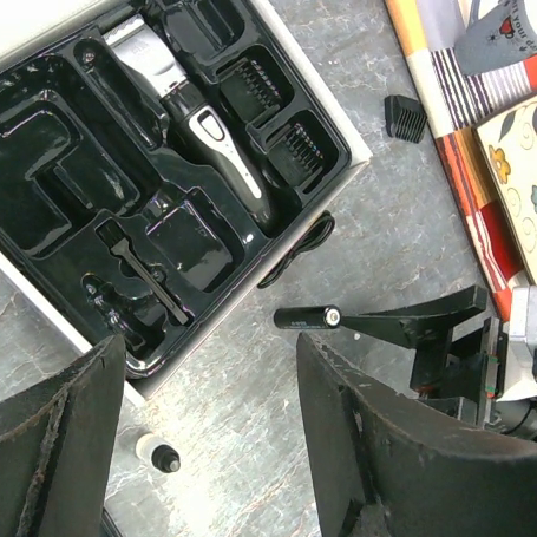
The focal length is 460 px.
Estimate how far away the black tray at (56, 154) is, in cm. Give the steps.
Actual size: about 19.1 cm
Edge pixels: (50, 46), (252, 267)
Size in pixels = sqrt((252 - 50)^2 + (267 - 46)^2) = 299 px
Depth = focal length * actual size / size in pixels = 460 * 19.1 / 299 = 29.4 cm
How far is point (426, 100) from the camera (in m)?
0.494
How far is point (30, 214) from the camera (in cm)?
30.6
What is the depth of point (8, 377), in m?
0.302
